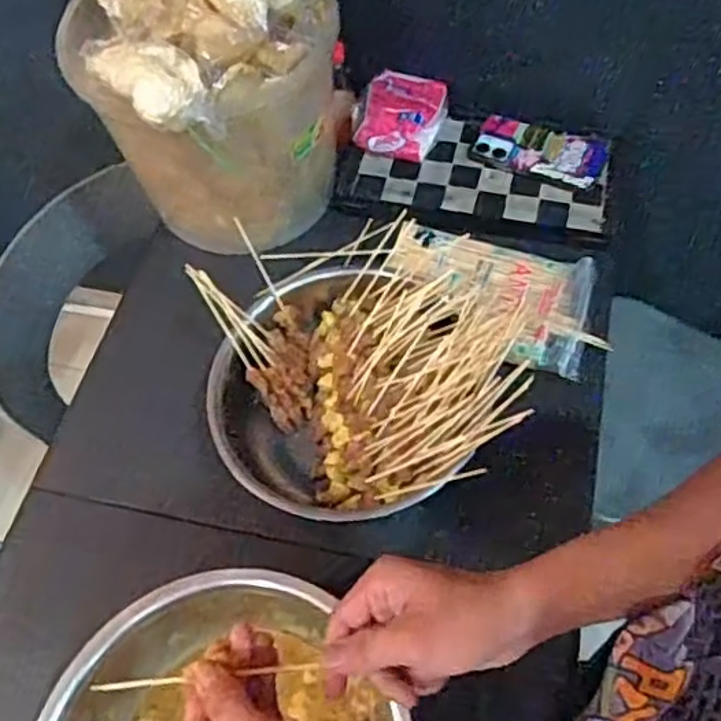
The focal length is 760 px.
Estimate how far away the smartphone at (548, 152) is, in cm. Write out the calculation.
Edges: (476, 138), (607, 166)
Physical span across the view ≈ 17.3 cm
Span in pixels = √((607 − 476)² + (166 − 138)²) = 134 px
Depth = focal length × physical span ÷ span in pixels = 760 × 17.3 ÷ 134 = 98.1 cm
